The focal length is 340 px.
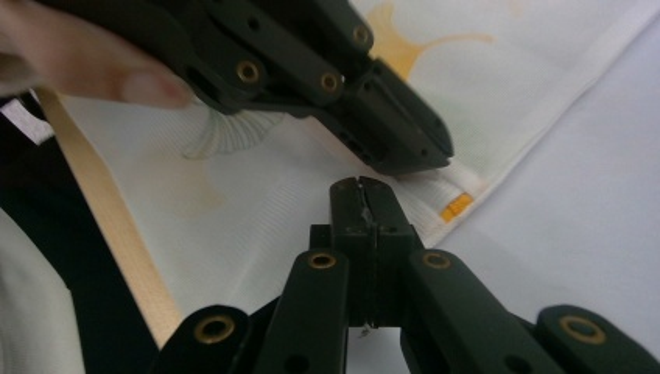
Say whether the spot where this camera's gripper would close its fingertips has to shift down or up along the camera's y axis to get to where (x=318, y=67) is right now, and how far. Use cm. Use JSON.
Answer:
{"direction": "up", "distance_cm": 3.6}

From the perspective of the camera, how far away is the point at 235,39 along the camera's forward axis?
77 millimetres

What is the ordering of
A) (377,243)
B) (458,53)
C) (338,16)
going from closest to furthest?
(377,243) → (338,16) → (458,53)

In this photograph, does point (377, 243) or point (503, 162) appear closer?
point (377, 243)

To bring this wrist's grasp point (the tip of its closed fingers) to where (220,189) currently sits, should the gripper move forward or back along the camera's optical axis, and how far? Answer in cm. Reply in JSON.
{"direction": "forward", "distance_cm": 2.8}

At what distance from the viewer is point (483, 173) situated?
0.121 metres

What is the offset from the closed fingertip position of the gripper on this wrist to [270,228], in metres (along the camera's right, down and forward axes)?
(-0.031, 0.009, 0.016)

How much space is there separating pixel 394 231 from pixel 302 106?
0.045 m

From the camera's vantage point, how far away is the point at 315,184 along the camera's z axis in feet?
0.436

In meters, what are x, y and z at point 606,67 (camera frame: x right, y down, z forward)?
(0.107, -0.046, 0.130)

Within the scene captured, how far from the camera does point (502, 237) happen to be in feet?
0.364

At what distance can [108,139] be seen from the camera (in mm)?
167

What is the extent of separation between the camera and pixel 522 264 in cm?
10.7

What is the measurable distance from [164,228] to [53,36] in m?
0.086

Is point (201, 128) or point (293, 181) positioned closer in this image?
point (293, 181)

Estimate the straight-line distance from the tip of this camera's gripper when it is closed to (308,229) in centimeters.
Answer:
2.2

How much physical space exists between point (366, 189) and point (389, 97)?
0.095 ft

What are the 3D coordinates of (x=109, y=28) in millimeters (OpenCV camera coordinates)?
(-47, -34, 72)

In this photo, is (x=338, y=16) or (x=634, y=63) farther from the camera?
(x=634, y=63)

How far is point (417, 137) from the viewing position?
0.333 feet

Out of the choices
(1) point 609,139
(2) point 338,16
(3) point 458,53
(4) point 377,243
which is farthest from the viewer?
(3) point 458,53

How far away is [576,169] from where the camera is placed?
116mm

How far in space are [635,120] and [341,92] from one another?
11.0 cm

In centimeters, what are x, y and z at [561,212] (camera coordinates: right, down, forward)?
(7.7, 0.9, 11.1)

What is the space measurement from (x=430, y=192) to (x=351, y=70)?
52 mm

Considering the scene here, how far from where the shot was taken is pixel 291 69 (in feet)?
0.269
